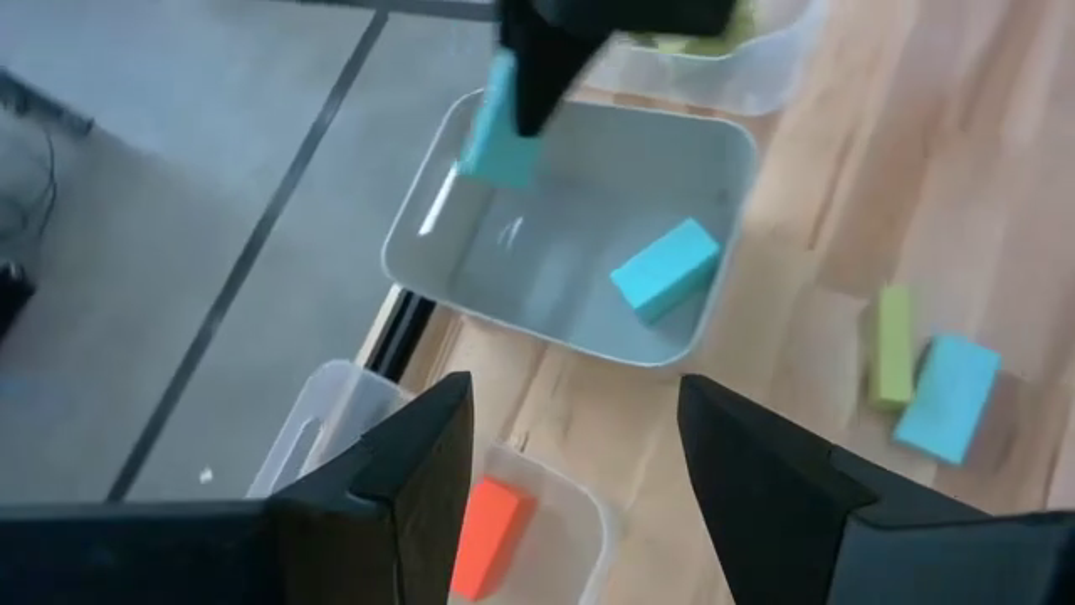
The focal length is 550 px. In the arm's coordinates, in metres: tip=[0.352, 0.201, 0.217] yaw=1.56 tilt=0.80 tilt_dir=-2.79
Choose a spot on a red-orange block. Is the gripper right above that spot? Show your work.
Red-orange block: pixel (498, 513)
Where the gripper would land: (700, 483)
Gap right in the picture ≈ -0.109 m
Gap up in the picture ≈ -0.015 m
Picture right, in the arm's axes = (cos(yaw), sin(yaw)) = (cos(1.56), sin(1.56)) = (0.011, 1.000)
Picture up, in the arm's axes = (-sin(yaw), cos(yaw)) = (-1.000, 0.011)
Move = gap right × picture right + gap up × picture up = -0.109 × (0.011, 1.000) + (-0.015) × (-1.000, 0.011) = (0.014, -0.109) m
New position = tip + move = (0.352, 0.201) + (0.014, -0.109) = (0.366, 0.092) m
Distance to move = √(0.014² + (-0.109)²) = 0.110 m
Lined up (within 0.02 m)? 0.110 ≥ 0.02, so no
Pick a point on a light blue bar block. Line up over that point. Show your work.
Light blue bar block: pixel (498, 160)
Where the gripper would land: (700, 483)
Gap right in the picture ≈ -0.070 m
Gap up in the picture ≈ 0.146 m
Picture right, in the arm's axes = (cos(yaw), sin(yaw)) = (cos(1.56), sin(1.56)) = (0.011, 1.000)
Picture up, in the arm's axes = (-sin(yaw), cos(yaw)) = (-1.000, 0.011)
Move = gap right × picture right + gap up × picture up = -0.070 × (0.011, 1.000) + 0.146 × (-1.000, 0.011) = (-0.147, -0.068) m
New position = tip + move = (0.352, 0.201) + (-0.147, -0.068) = (0.205, 0.133) m
Distance to move = √((-0.147)² + (-0.068)²) = 0.162 m
Lined up before the move (within 0.02 m)? 0.162 ≥ 0.02, so no
